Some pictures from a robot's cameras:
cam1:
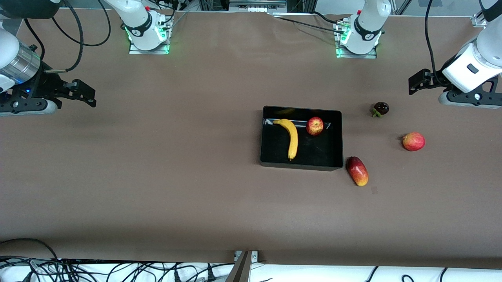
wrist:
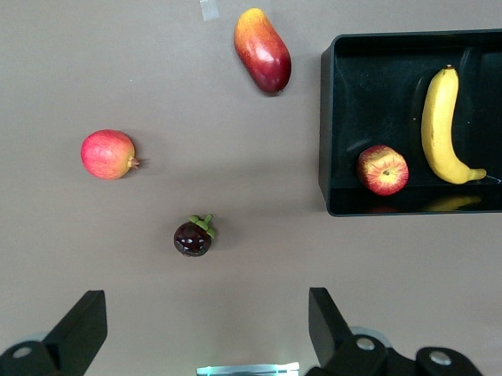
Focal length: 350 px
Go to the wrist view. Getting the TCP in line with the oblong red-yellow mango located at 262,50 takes 5.3 cm to the right and 19.4 cm up.
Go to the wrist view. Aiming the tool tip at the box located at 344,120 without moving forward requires 18.9 cm to the right and 10.3 cm up.
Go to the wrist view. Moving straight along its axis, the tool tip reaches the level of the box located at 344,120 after 39.3 cm.
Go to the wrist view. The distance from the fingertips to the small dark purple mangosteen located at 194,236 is 37.9 cm.
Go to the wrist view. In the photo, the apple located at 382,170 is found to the right of the gripper.
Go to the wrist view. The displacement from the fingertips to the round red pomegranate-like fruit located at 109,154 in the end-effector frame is 16.9 cm to the left, 5.0 cm up and 34.3 cm forward.
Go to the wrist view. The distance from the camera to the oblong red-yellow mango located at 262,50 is 47.1 cm.
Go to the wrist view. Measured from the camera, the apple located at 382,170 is 49.9 cm away.
